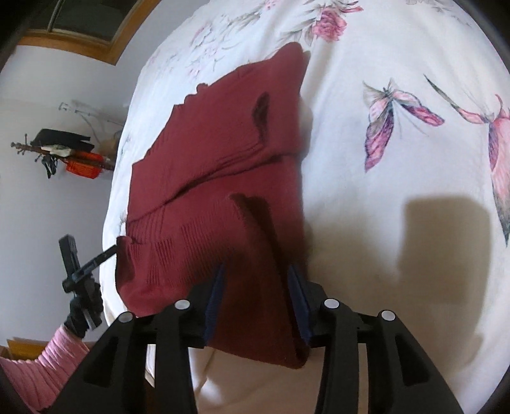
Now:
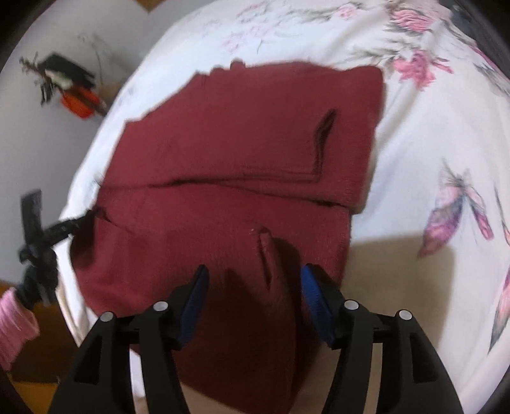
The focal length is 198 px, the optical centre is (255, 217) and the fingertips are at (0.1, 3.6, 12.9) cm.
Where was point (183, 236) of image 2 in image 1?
[190, 223]
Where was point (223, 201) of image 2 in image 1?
[213, 189]
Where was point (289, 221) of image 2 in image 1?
[256, 182]
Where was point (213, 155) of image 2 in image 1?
[199, 161]
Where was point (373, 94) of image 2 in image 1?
[291, 65]
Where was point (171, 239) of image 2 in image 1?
[184, 230]
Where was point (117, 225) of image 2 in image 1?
[146, 243]
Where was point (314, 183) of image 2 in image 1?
[264, 149]
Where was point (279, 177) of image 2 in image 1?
[243, 156]
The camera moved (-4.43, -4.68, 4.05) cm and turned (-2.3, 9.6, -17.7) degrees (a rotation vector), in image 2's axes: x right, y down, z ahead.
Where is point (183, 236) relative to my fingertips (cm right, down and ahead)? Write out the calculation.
Same point in image 1: (190, 223)
Lens distortion: small
Corrected for the turn = (190, 223) rotated by (2.3, -9.6, 17.7) degrees = (154, 188)
Shift in y = 188 - 236 = -48 px
Pixels from centre = 188 - 217 = -29 px
Depth = (focal length × move down - pixels from centre × move ahead) / shift = (198 × (-4.68) - (-29) × 4.05) / (-48) = (-926.64 - (-117.45)) / (-48) = -809.19 / (-48) = 16.9 cm
Right of the camera ≈ -6.5 cm
Down from the camera ≈ 1.7 cm
Offset = (right, down, depth) - fingertips = (-6.5, 1.7, 16.9) - (0.1, 3.6, 12.9) = (-6.6, -1.9, 4.0) cm
If I closed now, would that point be between the fingertips? no
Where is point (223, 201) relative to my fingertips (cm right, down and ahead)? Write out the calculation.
Same point in image 1: (213, 189)
Lens distortion: small
Corrected for the turn = (213, 189) rotated by (2.3, -9.6, 17.7) degrees = (189, 162)
Shift in y = 162 - 201 = -39 px
Pixels from centre = 162 - 217 = -55 px
Depth = (focal length × move down - pixels from centre × move ahead) / shift = (198 × (-4.68) - (-55) × 4.05) / (-39) = (-926.64 - (-222.75)) / (-39) = -703.89 / (-39) = 18.0 cm
Right of the camera = (x - centre x) × depth / focal length = (223 - 255) × 18.0 / 198 = -2.9 cm
Down from the camera = (y - centre y) × depth / focal length = (201 - 217) × 18.0 / 198 = -1.5 cm
Offset = (right, down, depth) - fingertips = (-2.9, -1.5, 18.0) - (0.1, 3.6, 12.9) = (-3.0, -5.1, 5.1) cm
If I closed now, would that point be between the fingertips? no
